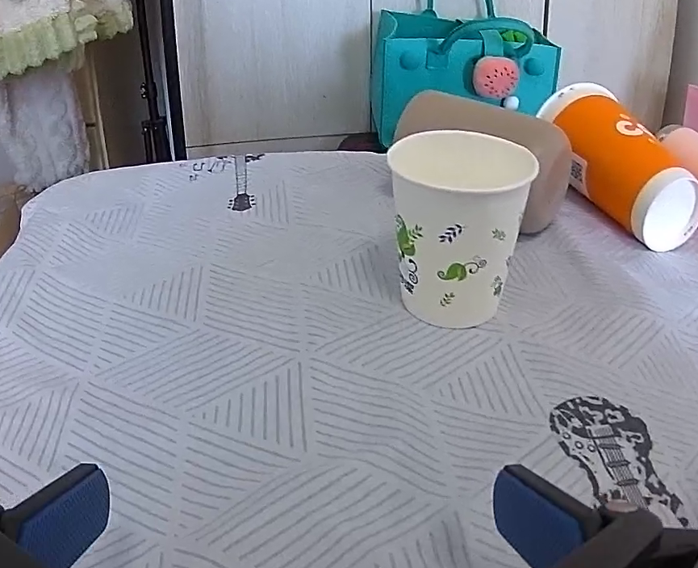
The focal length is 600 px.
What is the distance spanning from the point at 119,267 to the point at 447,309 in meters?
0.185

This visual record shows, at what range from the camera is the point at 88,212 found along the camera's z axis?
1.231ft

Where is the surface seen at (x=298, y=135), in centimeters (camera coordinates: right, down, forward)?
(-8.9, -26.9, 106.4)

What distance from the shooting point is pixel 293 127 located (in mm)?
1055

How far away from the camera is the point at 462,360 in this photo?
0.887 ft

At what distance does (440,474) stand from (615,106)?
1.108ft

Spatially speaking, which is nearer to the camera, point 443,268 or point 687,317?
point 443,268

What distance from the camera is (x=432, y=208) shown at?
25.1cm

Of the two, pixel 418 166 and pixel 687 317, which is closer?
pixel 418 166

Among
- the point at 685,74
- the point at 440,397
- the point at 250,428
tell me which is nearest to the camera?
the point at 250,428

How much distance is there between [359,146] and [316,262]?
70.2 cm

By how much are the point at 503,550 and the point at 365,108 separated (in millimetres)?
970

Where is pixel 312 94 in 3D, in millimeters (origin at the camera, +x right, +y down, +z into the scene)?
(-60, -335, 1031)

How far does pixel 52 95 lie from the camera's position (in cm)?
90.7

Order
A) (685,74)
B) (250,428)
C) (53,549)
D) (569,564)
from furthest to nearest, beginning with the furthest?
(685,74), (250,428), (53,549), (569,564)

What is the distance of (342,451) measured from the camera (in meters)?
0.219

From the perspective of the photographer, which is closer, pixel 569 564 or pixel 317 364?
pixel 569 564

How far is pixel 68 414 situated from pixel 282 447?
0.091 m

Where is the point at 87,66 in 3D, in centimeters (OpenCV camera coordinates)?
(-48.4, -42.2, 101.4)

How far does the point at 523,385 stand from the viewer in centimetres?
25.5

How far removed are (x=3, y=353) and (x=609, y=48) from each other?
1207 mm

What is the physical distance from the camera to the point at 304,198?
0.404 meters

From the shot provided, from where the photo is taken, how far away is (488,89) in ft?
2.808
